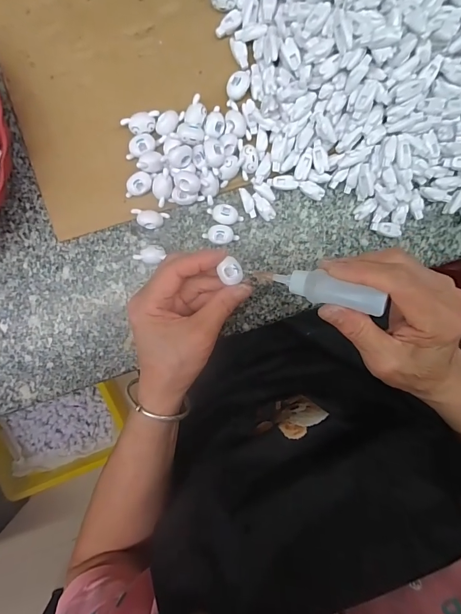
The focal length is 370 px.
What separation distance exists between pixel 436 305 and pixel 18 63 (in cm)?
40.3

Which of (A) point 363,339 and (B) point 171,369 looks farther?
(B) point 171,369

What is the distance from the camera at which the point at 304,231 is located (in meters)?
0.36

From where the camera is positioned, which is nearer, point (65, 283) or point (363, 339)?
point (363, 339)

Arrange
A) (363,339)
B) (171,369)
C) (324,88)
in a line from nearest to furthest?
(363,339)
(171,369)
(324,88)

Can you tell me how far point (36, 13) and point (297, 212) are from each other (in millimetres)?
299

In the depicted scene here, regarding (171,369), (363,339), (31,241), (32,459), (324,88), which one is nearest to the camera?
(363,339)

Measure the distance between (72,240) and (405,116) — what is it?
320mm

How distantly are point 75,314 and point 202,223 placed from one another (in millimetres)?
157

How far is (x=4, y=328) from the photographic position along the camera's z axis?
0.37 metres

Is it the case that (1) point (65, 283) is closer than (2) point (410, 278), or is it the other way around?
(2) point (410, 278)

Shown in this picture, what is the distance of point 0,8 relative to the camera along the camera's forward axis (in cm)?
33.6

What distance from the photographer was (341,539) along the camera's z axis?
9.21 inches

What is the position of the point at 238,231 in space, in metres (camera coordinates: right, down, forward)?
(0.008, -0.073, 0.358)

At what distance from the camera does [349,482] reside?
26.0 cm

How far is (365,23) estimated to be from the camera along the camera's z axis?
281 millimetres

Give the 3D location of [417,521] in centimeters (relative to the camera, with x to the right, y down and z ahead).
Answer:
(12.1, 13.9, 23.8)

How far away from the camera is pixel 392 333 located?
0.24 m

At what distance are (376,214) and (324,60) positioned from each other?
0.451 ft

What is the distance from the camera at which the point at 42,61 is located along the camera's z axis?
13.31 inches

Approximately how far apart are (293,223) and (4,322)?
30.5cm

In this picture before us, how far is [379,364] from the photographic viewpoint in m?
0.24

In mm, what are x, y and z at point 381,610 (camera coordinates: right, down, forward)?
(84, 170, 207)
